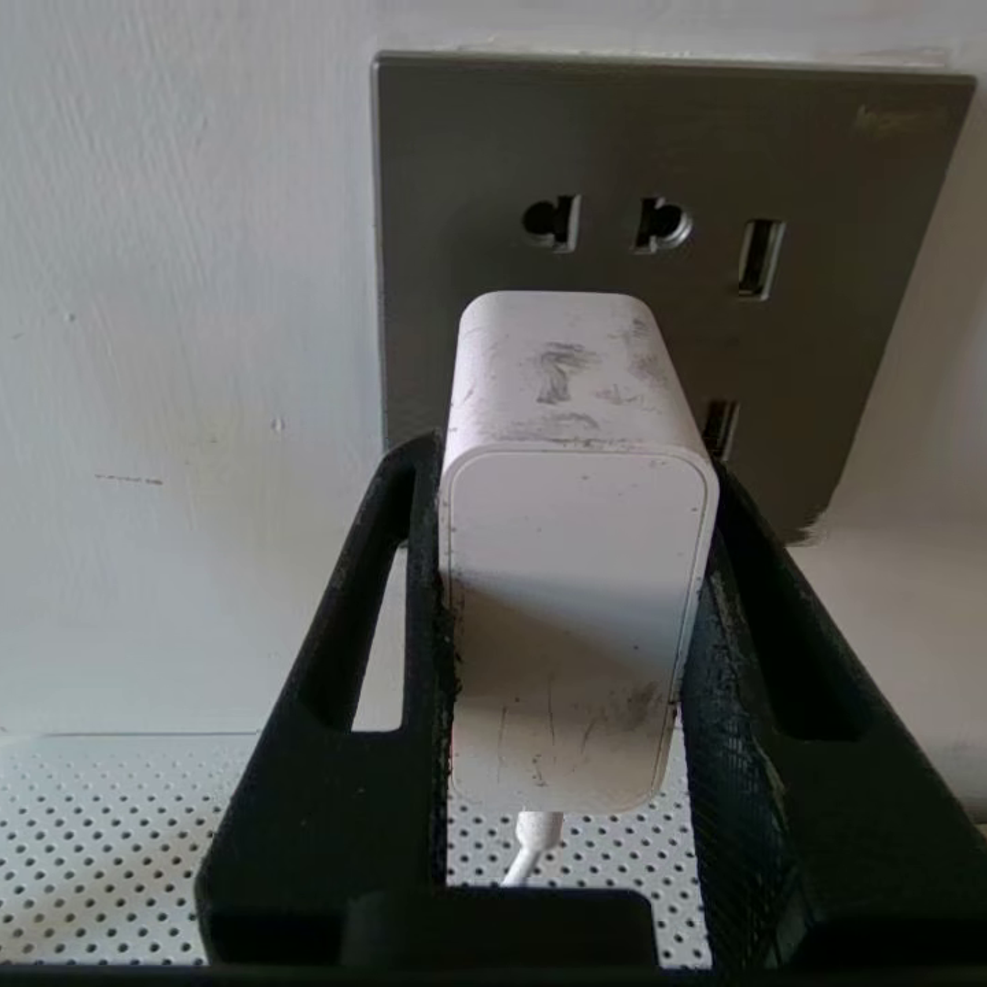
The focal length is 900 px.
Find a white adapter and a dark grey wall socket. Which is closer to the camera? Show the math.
White adapter: pixel (576, 481), depth: about 9.6 cm
Dark grey wall socket: pixel (716, 189), depth: about 14.0 cm
Depths: 9.6 < 14.0
Closer: white adapter
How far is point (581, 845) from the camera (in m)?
0.208
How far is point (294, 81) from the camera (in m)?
0.135
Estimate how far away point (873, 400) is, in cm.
17.5
